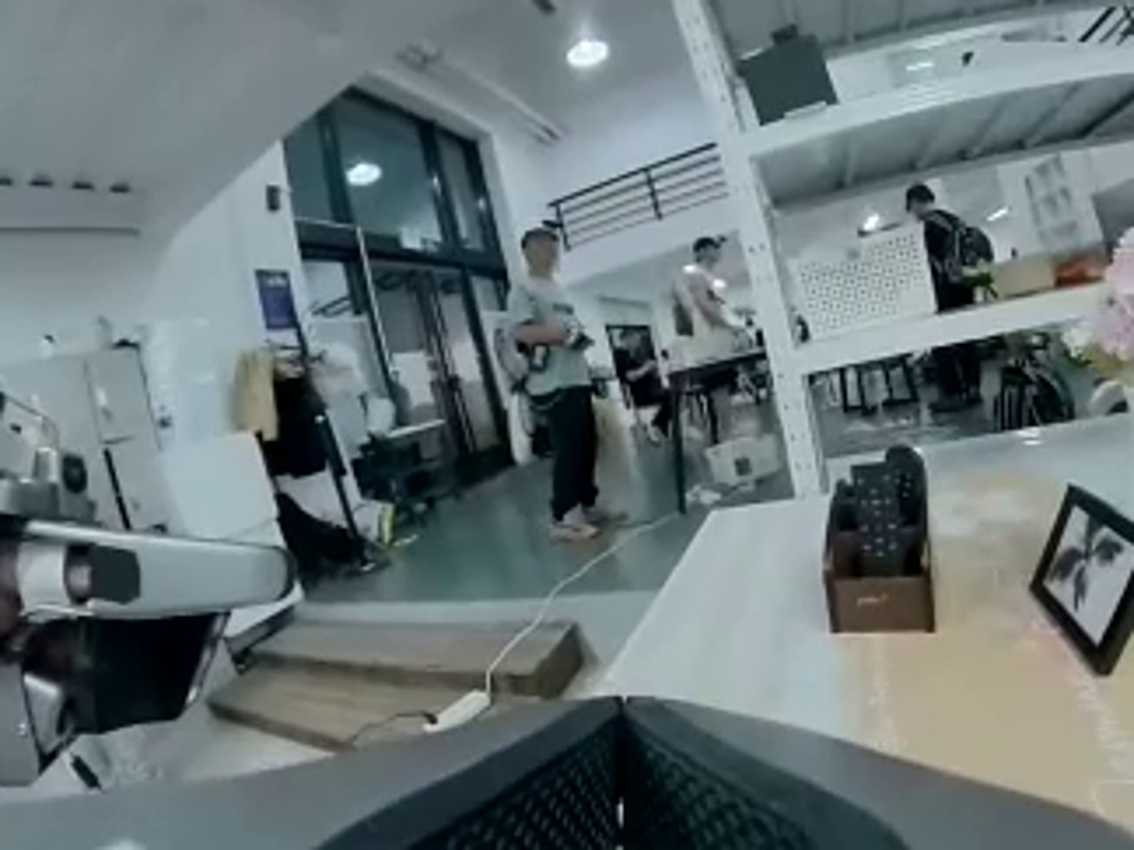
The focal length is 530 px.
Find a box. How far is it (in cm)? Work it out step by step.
Position in the image: (880, 575)
Opposite edges: (827, 538), (929, 538)
Span in pixels = 929 - 827 = 102 px
Physical span ≈ 10.1 cm
Distance = focal length · physical span / span in pixels = 530 · 10.1 / 102 = 52.5 cm
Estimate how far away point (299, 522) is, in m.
3.004
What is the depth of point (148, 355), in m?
2.177
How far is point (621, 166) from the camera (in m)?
6.152
